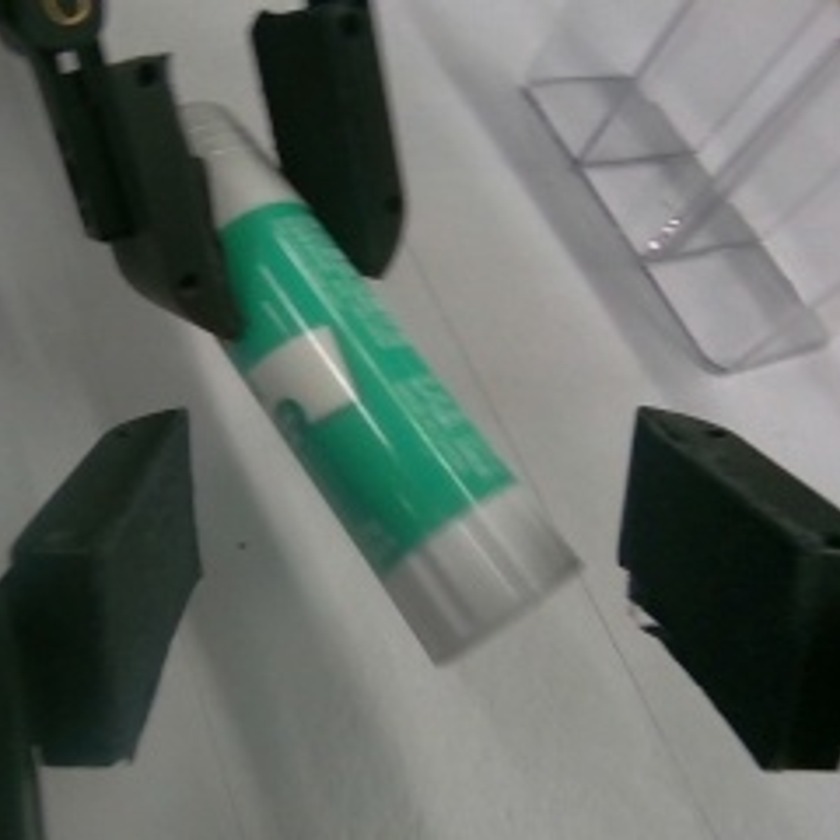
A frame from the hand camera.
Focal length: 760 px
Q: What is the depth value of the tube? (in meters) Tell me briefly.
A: Roughly 0.098 m.
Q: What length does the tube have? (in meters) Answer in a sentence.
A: It's about 0.073 m long.
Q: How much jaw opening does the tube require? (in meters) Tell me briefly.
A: Looks like 0.023 m.
